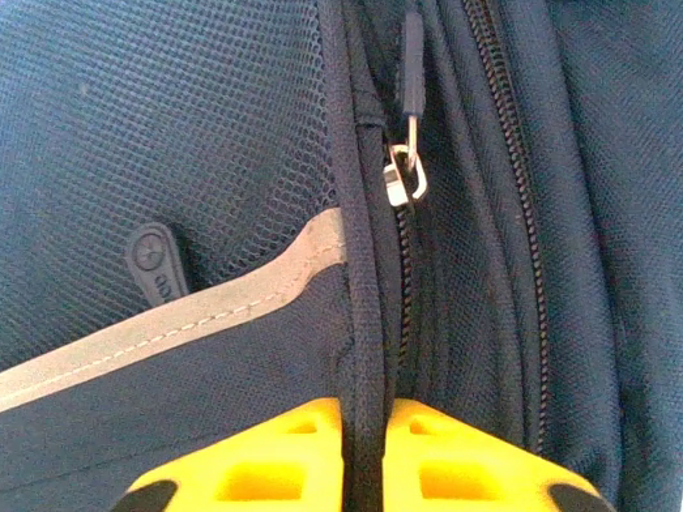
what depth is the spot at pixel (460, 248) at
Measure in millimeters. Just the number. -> 100
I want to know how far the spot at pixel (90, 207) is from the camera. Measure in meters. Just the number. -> 0.110
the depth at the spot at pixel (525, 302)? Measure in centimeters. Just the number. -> 10.0
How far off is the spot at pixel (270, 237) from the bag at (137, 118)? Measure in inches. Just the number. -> 1.4
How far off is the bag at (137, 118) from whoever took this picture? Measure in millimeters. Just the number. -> 103
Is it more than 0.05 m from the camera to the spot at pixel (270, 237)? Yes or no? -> Yes
